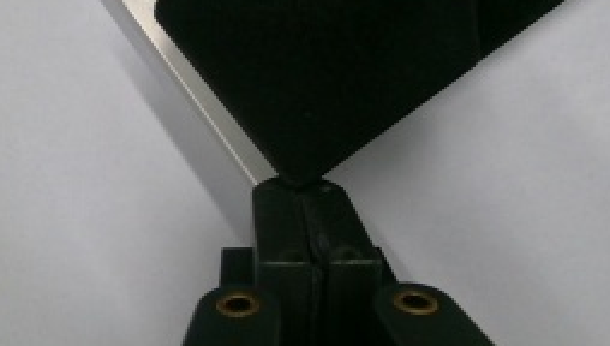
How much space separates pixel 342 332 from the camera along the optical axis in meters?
0.077

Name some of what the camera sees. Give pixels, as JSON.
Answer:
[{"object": "black panel", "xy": [366, 10]}]

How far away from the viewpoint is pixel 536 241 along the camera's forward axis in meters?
0.122

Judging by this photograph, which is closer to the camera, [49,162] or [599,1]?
[49,162]

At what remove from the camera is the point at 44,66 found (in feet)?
0.382

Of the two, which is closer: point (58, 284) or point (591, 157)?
point (58, 284)

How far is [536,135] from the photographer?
127mm

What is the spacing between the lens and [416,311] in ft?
0.227

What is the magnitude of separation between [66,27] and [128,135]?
31mm

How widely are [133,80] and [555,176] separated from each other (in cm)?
10.0

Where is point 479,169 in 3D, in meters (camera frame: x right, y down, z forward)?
(0.039, -0.001, 0.124)

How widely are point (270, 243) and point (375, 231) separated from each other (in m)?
0.043

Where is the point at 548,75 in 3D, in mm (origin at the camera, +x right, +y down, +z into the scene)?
(57, -23, 131)

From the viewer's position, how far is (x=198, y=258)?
0.368ft

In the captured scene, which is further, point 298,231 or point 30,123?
point 30,123

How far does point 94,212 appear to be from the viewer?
0.111 m

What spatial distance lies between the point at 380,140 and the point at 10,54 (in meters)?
0.089

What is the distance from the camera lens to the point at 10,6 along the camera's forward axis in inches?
4.65
